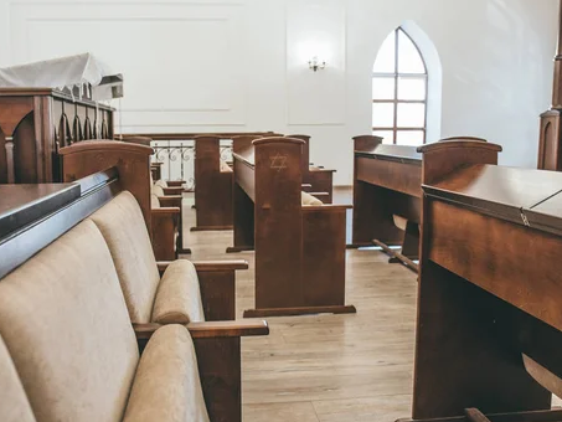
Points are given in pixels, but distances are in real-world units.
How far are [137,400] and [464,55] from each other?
996cm

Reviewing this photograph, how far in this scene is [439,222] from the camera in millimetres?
2043

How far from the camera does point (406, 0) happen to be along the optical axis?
31.4ft

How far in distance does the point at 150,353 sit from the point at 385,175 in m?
3.53

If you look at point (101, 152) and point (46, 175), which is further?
point (46, 175)

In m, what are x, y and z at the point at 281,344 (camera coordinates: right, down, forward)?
(0.00, 0.69, 2.97)

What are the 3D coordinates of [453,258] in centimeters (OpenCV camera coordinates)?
(57, 16, 194)

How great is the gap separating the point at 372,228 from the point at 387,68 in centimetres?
561

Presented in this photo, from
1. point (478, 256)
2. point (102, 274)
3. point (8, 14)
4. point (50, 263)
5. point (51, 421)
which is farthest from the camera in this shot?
point (8, 14)

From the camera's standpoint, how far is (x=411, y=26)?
9.85m

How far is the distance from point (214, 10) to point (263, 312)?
689 cm

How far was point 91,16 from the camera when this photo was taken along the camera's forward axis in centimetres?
883

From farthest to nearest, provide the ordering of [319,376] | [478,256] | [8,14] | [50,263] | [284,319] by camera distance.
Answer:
[8,14] > [284,319] > [319,376] > [478,256] > [50,263]

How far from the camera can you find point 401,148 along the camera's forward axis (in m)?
4.57

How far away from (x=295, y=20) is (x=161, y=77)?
235cm

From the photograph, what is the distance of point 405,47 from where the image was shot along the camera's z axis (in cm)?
1013

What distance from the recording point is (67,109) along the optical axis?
3076 millimetres

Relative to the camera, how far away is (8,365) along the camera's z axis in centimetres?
64

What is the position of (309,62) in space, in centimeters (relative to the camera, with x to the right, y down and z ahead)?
(46, -242, 934)

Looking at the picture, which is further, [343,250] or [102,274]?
[343,250]

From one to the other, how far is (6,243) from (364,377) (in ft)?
6.62

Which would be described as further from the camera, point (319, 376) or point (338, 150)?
point (338, 150)

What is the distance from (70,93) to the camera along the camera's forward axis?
11.5ft
